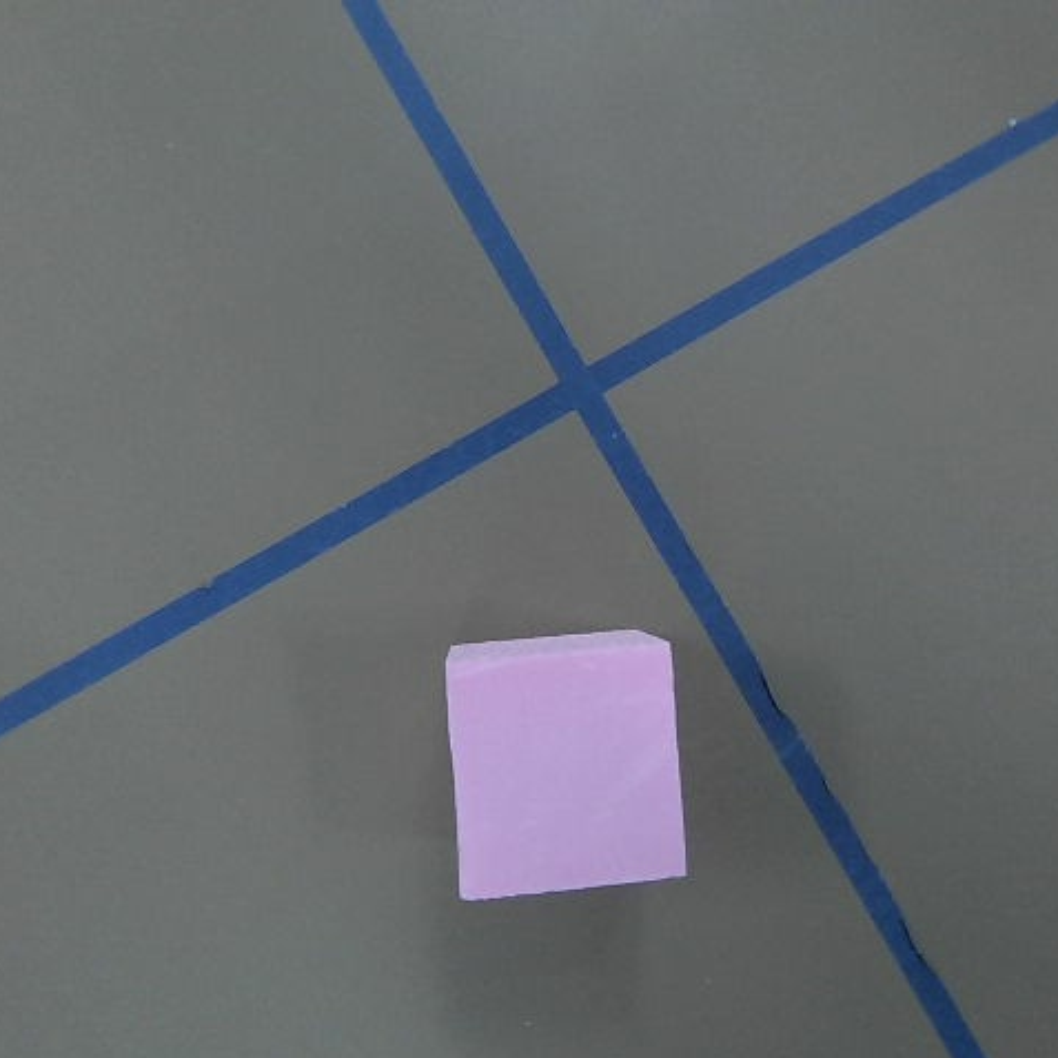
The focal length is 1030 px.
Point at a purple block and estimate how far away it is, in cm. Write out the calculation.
Location: (557, 719)
Edges: (455, 772), (676, 755)
Apparent span = sqrt((676 - 455)**2 + (772 - 755)**2) = 222 px
Real span ~ 5.4 cm
Depth = focal length * real span / apparent span = 1030 * 5.4 / 222 = 25.1 cm
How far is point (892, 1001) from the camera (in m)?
0.341
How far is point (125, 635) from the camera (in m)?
0.318
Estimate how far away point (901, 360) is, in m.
0.347
